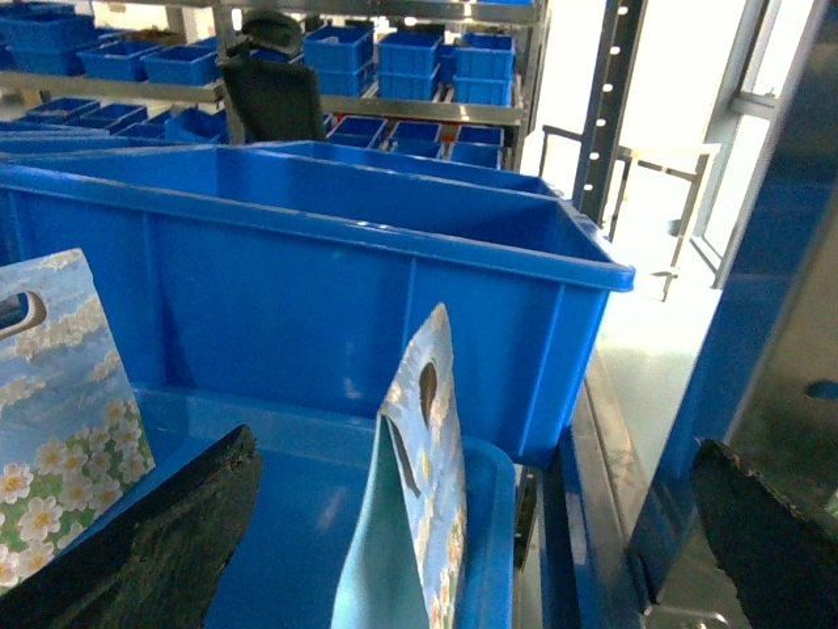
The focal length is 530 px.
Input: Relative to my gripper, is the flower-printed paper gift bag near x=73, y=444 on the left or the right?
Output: left
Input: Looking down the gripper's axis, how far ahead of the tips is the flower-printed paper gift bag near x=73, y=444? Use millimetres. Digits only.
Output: 145
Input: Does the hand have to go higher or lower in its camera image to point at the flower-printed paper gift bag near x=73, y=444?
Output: down
